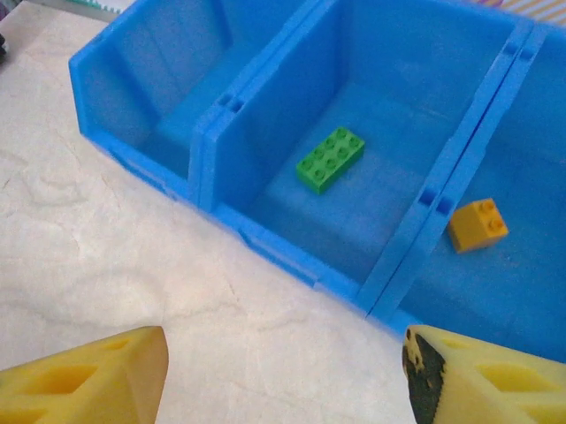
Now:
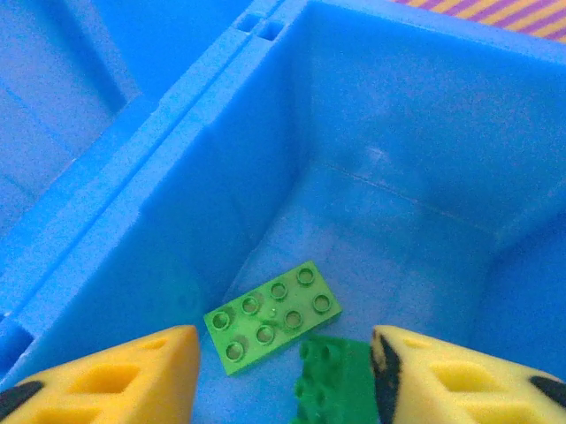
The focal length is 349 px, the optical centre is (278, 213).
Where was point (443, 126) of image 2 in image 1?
[421, 50]
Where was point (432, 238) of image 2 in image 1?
[417, 123]
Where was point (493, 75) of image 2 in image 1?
[441, 19]
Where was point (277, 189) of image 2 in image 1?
[328, 89]
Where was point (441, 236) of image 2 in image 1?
[422, 122]
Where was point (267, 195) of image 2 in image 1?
[322, 90]
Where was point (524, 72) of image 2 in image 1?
[454, 17]
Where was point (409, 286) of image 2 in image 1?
[400, 146]
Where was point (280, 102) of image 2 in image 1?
[335, 34]
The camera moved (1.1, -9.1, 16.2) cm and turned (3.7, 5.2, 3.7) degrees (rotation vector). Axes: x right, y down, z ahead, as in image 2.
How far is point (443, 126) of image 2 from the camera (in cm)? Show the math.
Match in image 1: (421, 50)
Lens distortion: small
Without the rotation = (421, 50) rotated by (-3.7, -5.2, -3.7) degrees = (373, 74)
Disparity in x = 373 − 443 = -70 px
Pixels from centre = 373 − 278 = 95 px
Depth = (focal length × move right − pixels from centre × move ahead) ÷ disparity = (349 × 1.1 − 95 × 16.2) ÷ (-70) = (383.9 − 1539) ÷ (-70) = -1155.1 ÷ (-70) = 16.5 cm
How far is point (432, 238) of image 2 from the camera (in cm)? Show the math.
Match in image 1: (417, 123)
Lens distortion: small
Without the rotation = (417, 123) rotated by (-3.7, -5.2, -3.7) degrees = (375, 142)
Disparity in y = 142 − 238 = -96 px
Pixels from centre = 142 − 213 = -71 px
Depth = (focal length × move down − pixels from centre × move ahead) ÷ disparity = (349 × (-9.1) − (-71) × 16.2) ÷ (-96) = (-3175.9 − (-1150.2)) ÷ (-96) = -2025.7 ÷ (-96) = 21.1 cm
